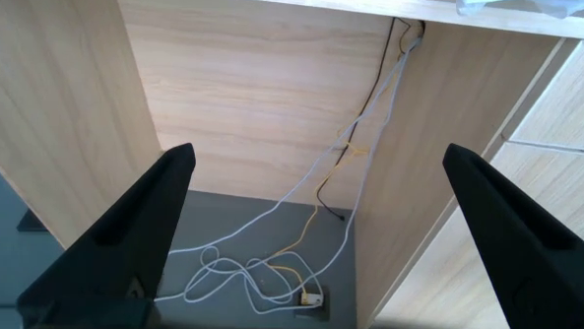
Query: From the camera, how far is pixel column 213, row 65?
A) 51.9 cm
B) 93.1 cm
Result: B) 93.1 cm
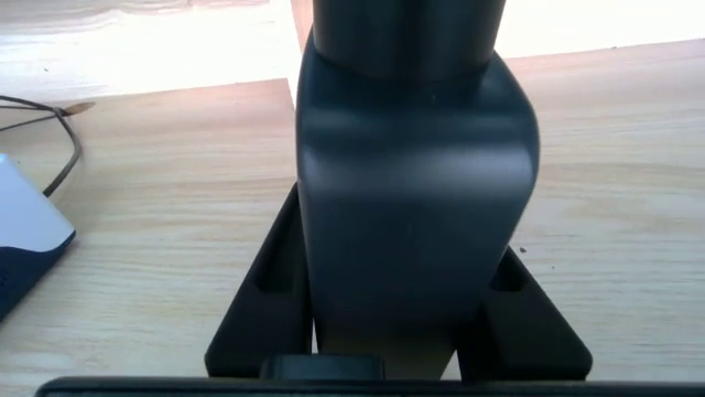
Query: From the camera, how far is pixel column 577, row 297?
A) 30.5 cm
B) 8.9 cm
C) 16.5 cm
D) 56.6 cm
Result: C) 16.5 cm
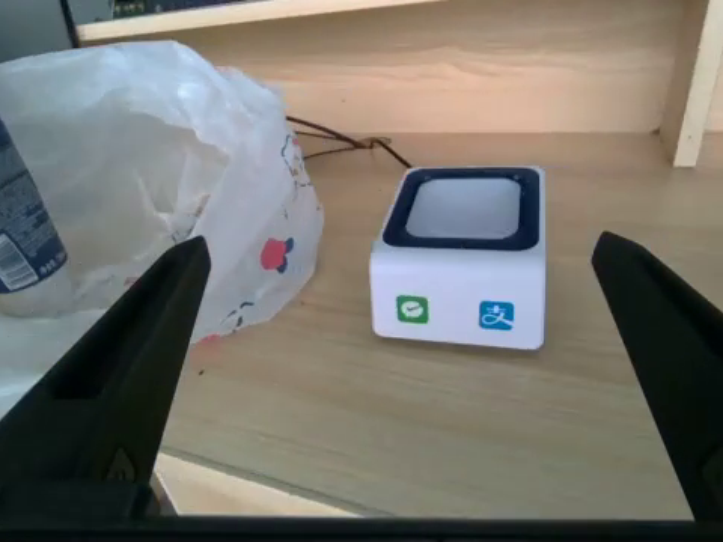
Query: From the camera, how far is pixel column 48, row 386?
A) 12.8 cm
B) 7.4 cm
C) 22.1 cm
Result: B) 7.4 cm
